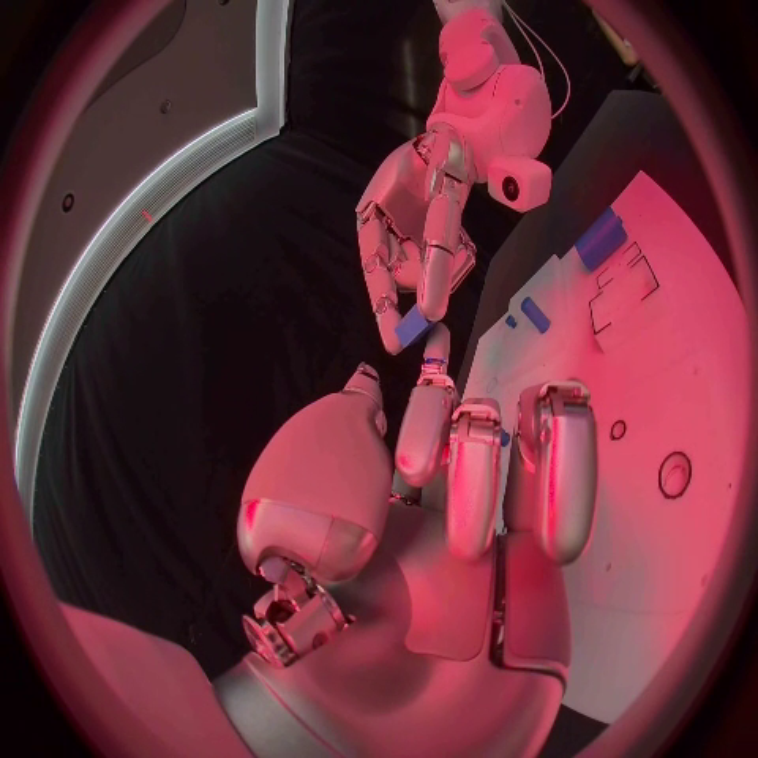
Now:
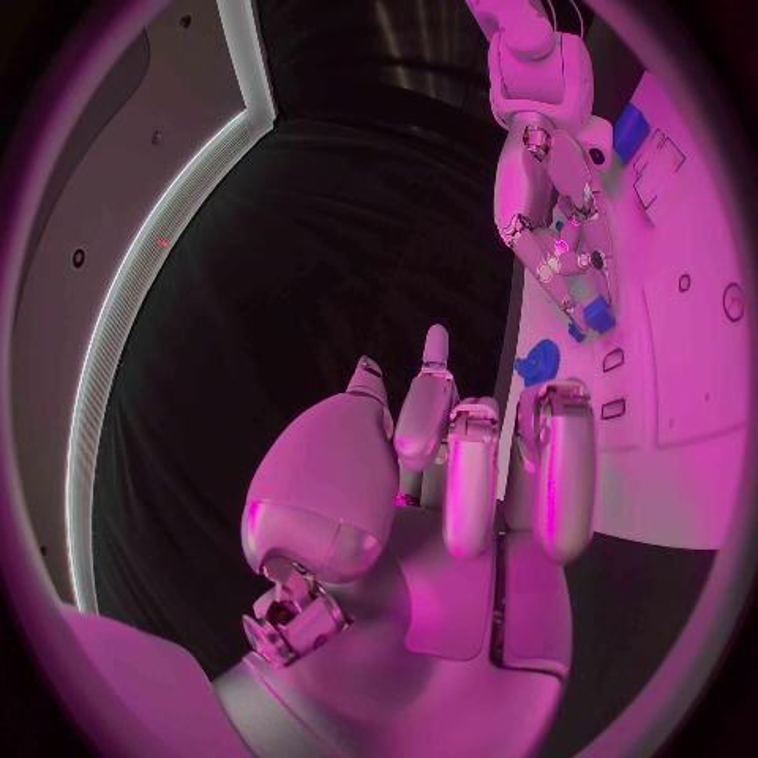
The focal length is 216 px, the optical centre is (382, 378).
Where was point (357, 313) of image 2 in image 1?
[316, 347]
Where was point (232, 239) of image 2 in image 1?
[213, 236]
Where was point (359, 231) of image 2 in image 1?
[333, 264]
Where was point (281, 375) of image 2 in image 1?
[234, 390]
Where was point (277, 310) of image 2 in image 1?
[240, 323]
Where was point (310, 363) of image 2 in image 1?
[263, 387]
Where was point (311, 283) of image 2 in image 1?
[278, 305]
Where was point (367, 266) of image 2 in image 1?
[334, 302]
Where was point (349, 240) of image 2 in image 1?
[322, 272]
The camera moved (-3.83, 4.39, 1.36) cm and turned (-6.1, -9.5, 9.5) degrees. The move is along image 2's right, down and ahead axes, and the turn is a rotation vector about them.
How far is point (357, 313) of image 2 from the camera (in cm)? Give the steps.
Match in image 1: (316, 347)
Lens distortion: too large to triangulate
Estimated depth: about 70.0 cm
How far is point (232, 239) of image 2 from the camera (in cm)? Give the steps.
Match in image 1: (213, 236)
Lens distortion: too large to triangulate
Estimated depth: about 80.6 cm
